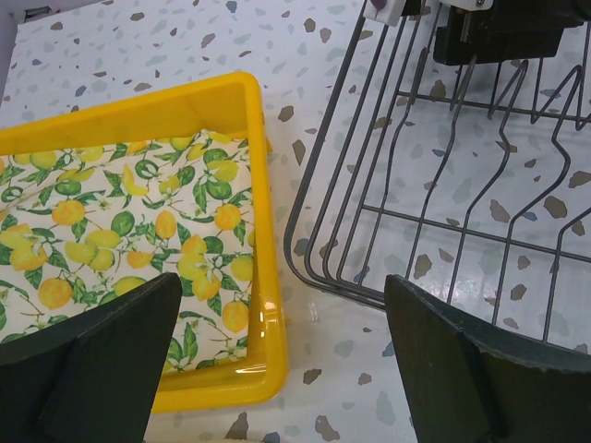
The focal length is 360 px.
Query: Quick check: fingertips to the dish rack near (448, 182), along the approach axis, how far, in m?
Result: 0.139 meters
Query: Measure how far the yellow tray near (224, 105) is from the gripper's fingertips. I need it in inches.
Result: 8.4 inches
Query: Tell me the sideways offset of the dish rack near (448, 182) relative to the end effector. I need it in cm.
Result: 12.9 centimeters to the right
